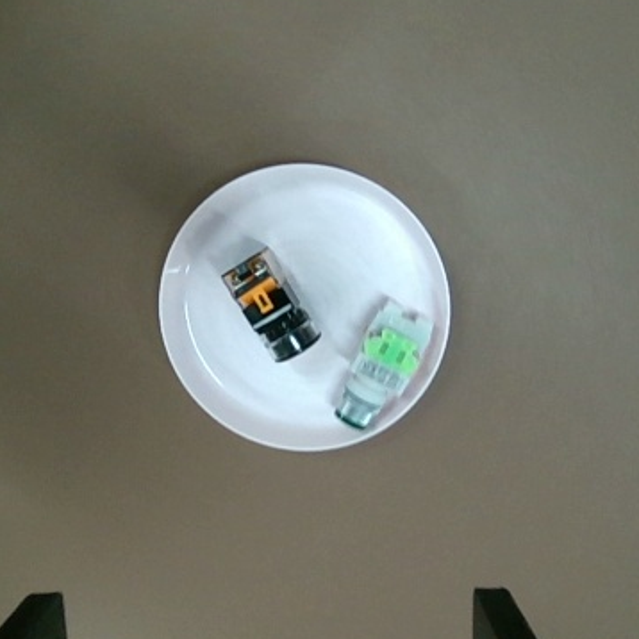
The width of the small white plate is 186 mm.
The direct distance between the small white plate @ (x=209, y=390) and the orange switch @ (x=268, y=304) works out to 81 mm.
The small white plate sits 461 mm from the camera.
